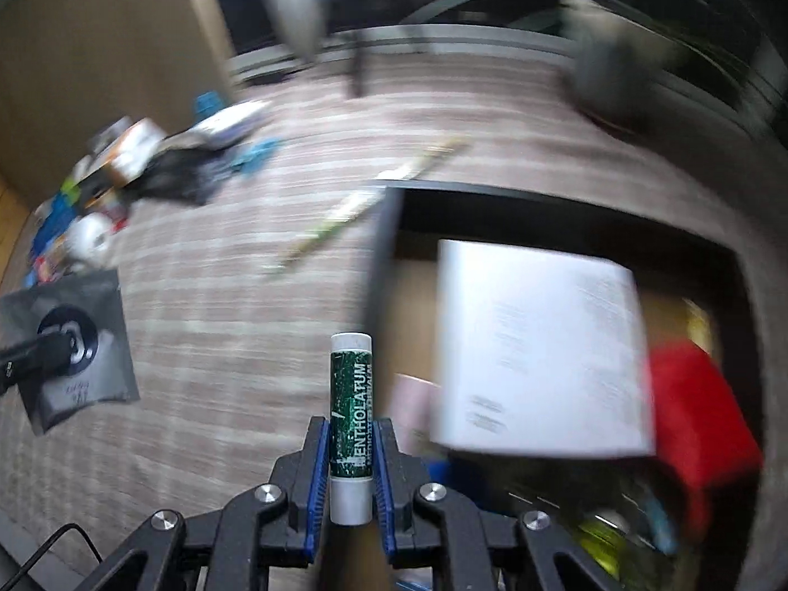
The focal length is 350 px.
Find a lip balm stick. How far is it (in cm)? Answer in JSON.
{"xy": [350, 412], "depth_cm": 11.2}
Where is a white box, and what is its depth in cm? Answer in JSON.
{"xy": [539, 346], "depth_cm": 15.8}
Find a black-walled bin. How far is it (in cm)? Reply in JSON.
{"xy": [570, 207], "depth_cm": 17.4}
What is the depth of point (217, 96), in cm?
31.6
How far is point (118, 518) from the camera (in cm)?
21.7
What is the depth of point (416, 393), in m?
0.192
